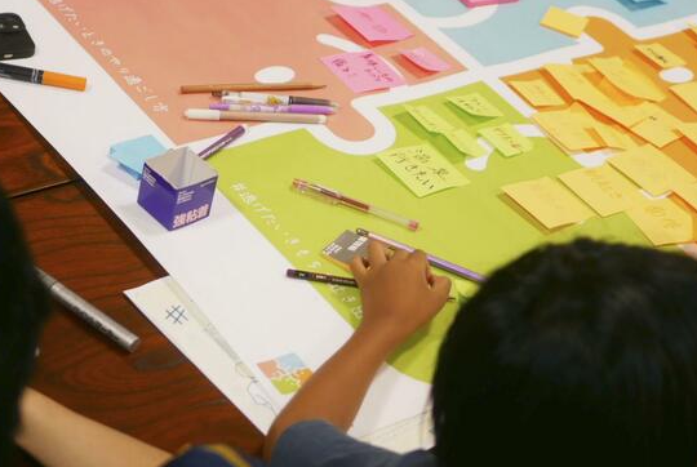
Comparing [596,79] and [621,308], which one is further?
[596,79]

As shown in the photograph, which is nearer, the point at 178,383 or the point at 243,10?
the point at 178,383

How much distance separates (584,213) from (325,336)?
36 centimetres

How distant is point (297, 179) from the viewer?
1.31m

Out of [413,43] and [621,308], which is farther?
[413,43]

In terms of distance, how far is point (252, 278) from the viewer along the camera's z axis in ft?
3.90

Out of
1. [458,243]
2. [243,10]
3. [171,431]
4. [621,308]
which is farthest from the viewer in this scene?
[243,10]

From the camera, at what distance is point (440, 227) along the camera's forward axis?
1.30 m

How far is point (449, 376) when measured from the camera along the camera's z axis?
877mm

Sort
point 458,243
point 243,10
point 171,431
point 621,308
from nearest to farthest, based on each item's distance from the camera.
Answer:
point 621,308 < point 171,431 < point 458,243 < point 243,10

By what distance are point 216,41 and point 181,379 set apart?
1.72ft

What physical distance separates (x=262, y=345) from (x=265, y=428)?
0.10 metres

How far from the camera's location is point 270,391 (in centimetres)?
109

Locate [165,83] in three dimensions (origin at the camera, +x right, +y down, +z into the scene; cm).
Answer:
(-20, -17, 140)

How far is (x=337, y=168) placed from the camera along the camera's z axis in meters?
1.34

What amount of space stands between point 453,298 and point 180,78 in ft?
1.39

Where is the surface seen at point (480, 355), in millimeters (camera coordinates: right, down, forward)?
(88, 81, 846)

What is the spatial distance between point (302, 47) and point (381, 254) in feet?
1.33

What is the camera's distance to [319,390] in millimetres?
1065

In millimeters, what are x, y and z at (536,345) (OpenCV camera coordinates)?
(122, 72, 823)

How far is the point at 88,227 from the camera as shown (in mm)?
1207

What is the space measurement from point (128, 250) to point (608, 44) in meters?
0.75

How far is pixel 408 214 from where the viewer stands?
1.30 metres
